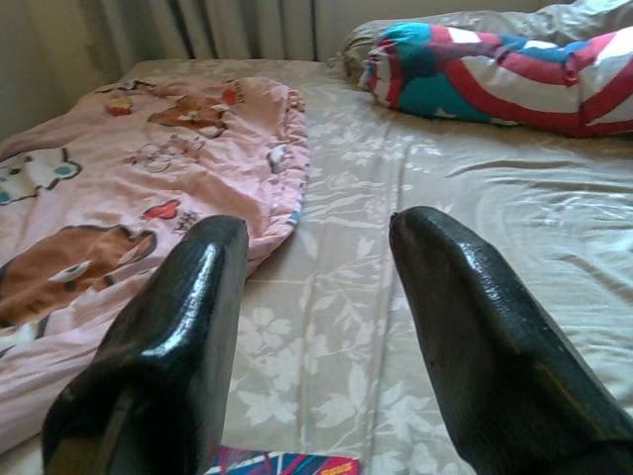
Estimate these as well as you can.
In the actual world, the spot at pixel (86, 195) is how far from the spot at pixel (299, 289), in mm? Around 422 millimetres.
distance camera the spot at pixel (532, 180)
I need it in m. Around 0.756 metres.
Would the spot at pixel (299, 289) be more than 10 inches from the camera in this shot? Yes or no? Yes.
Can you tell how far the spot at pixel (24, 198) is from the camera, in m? Around 0.673 metres.
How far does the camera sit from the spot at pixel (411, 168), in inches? Around 31.1 inches.
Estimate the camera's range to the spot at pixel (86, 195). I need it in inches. Around 27.0 inches.
